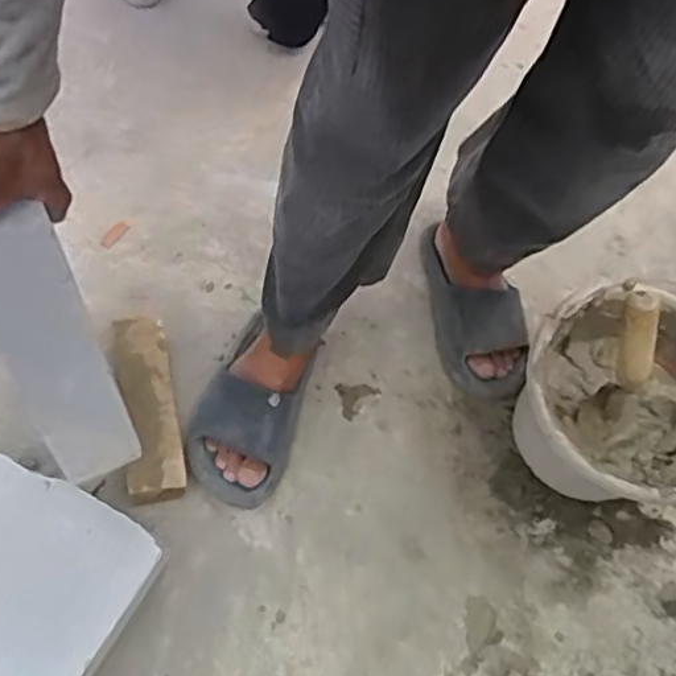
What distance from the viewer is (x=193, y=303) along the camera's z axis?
96.1cm

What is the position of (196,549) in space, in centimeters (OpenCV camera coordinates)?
(-15.8, 23.0, 81.3)

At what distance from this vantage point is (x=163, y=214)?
1014mm

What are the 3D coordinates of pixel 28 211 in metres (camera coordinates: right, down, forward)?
(-0.201, -0.081, 0.469)

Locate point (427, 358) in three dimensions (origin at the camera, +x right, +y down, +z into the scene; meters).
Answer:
(0.107, 0.026, 0.992)

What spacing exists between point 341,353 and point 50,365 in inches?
17.61

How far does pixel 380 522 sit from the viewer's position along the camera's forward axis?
0.877 m

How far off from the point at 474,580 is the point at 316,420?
0.819 ft

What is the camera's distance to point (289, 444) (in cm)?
86.4

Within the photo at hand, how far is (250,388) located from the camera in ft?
2.733

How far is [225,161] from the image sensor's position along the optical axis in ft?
3.572

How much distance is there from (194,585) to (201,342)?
299 mm

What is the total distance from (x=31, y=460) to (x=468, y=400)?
1.728 ft

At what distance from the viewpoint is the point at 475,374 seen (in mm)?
954

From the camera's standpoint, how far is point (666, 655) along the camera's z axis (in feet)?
2.882

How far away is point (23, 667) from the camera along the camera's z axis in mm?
654

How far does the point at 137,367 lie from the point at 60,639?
30.2cm
